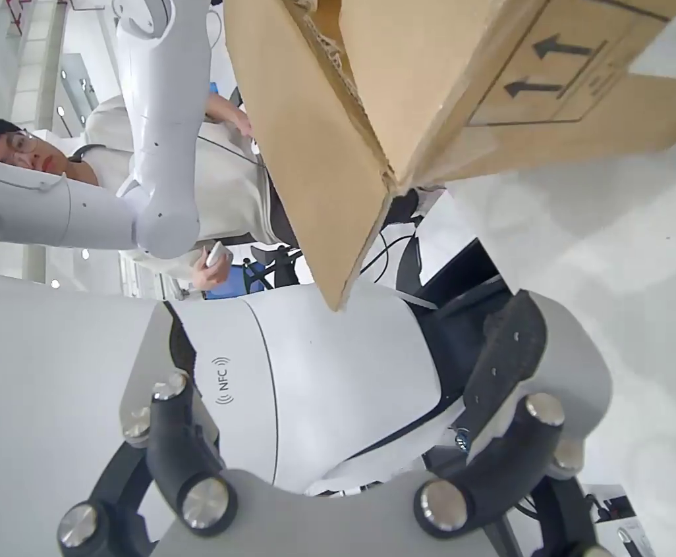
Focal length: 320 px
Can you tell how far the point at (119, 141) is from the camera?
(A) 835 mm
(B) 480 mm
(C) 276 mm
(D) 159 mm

(A)

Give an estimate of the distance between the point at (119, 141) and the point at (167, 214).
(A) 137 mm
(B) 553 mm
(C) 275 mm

(B)

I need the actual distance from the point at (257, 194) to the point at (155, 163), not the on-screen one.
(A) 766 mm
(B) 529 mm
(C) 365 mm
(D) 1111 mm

(B)

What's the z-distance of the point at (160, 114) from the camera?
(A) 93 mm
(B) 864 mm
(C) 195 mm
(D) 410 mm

(D)

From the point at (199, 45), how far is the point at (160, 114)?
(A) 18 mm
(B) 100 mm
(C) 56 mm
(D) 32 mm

(B)

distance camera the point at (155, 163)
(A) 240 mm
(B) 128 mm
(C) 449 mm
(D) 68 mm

(C)

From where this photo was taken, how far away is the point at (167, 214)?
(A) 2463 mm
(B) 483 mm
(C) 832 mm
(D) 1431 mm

(B)

